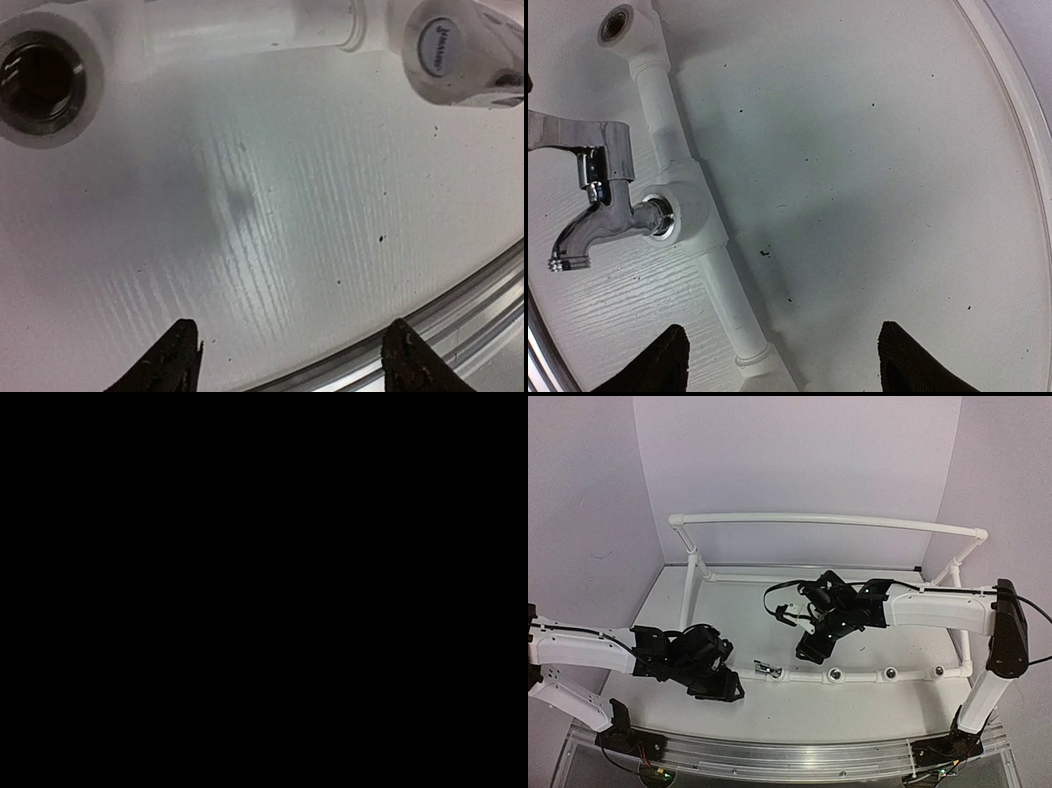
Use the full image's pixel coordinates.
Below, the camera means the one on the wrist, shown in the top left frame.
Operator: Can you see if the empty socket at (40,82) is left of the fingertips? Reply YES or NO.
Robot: YES.
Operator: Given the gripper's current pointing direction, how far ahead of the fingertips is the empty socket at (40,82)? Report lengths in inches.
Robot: Something like 0.5 inches.
